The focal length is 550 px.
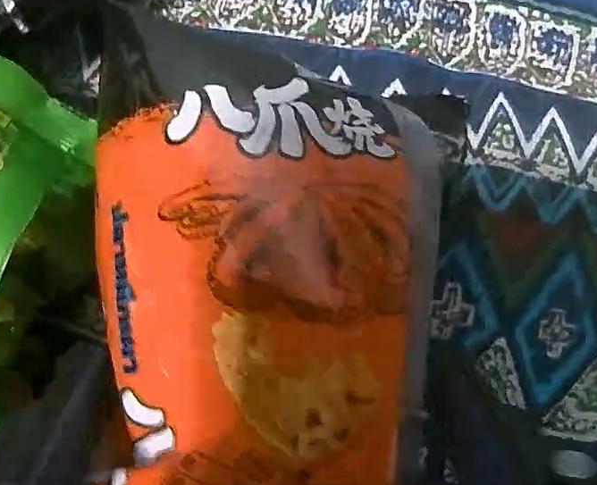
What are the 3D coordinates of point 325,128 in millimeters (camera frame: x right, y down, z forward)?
(5, -19, 92)

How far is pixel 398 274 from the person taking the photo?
9.2 cm

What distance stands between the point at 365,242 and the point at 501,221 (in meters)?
0.078

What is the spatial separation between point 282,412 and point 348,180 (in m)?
0.039

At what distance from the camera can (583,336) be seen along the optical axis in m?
0.143

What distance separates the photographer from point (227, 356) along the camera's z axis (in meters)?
0.085

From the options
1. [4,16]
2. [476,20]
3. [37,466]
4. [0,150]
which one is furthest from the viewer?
[476,20]

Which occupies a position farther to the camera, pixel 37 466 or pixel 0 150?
pixel 0 150

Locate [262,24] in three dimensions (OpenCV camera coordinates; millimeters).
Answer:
(-11, -68, 163)

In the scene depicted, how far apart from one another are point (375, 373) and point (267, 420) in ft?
0.063

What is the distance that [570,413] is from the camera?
139 millimetres

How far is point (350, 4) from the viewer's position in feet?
0.524

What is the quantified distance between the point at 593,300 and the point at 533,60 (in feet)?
0.246

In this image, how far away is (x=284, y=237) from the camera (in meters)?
0.086

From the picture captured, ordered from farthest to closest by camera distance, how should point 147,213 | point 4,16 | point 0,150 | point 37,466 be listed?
point 4,16 → point 0,150 → point 147,213 → point 37,466

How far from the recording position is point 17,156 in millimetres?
117

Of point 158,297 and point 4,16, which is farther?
point 4,16

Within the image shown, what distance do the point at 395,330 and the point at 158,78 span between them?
0.060 metres

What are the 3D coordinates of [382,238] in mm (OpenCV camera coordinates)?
(14, -1, 91)

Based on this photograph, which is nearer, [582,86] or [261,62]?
[261,62]

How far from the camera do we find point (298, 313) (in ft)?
0.281

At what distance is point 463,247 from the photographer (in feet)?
0.494

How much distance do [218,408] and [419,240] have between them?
1.76 inches
